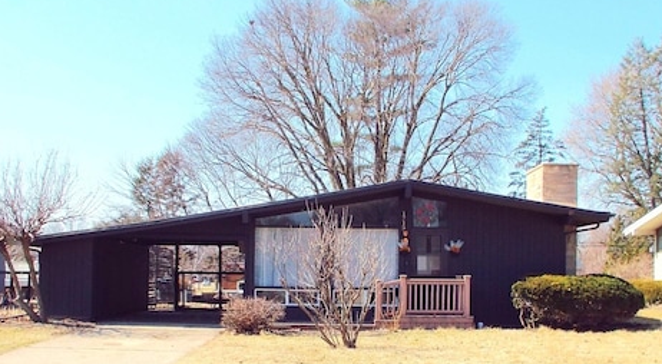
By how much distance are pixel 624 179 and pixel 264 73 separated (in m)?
20.5

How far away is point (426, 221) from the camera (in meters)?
16.4

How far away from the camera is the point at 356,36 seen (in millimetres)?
30319

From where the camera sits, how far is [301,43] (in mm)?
30916

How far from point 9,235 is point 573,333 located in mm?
12294

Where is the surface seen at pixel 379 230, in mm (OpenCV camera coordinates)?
(1164, 1165, 16425)

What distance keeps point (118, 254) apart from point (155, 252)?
208 inches

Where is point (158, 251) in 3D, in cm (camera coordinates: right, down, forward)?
(-611, 246, 2402)

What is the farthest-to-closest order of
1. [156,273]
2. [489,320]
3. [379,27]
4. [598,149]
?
1. [598,149]
2. [379,27]
3. [156,273]
4. [489,320]

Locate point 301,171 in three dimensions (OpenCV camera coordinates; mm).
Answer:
(-1407, -511, 32654)

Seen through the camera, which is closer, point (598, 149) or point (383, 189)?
point (383, 189)

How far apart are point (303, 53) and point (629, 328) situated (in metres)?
20.3

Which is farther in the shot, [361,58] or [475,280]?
[361,58]

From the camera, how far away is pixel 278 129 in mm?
31784

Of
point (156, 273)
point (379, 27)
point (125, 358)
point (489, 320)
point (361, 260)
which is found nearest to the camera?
point (125, 358)

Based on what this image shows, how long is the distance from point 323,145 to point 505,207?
16699 millimetres

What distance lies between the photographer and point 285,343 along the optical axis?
12243mm

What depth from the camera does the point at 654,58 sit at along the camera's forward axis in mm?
36692

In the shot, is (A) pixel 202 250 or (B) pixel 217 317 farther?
(A) pixel 202 250

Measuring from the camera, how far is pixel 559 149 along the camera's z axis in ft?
166

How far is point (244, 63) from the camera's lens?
3089 centimetres

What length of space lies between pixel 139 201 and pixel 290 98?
1378cm

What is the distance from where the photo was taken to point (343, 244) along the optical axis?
1248 centimetres
